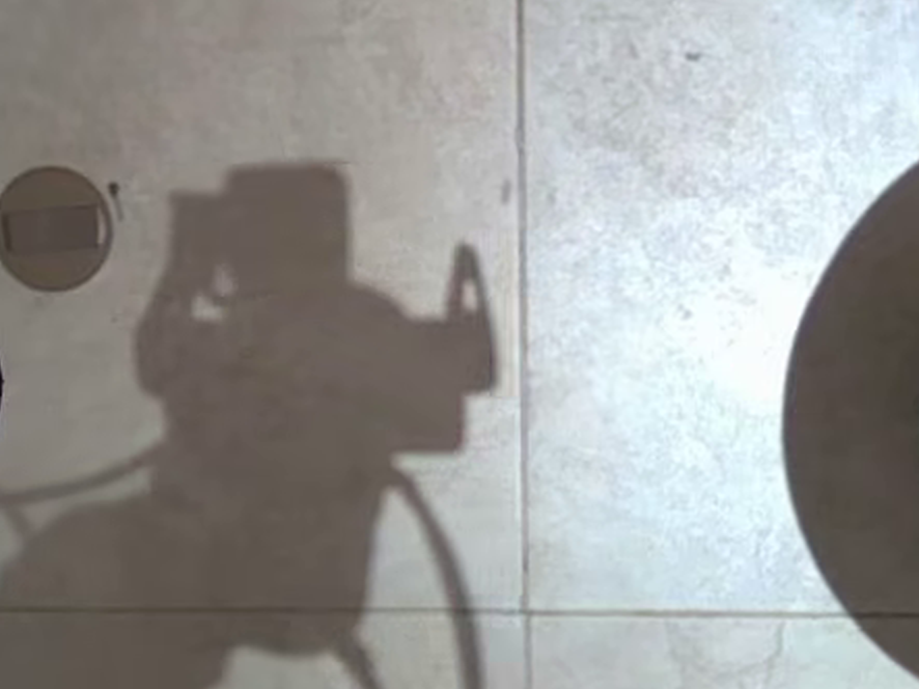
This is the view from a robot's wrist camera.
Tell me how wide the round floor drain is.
Looks like 5.8 centimeters.

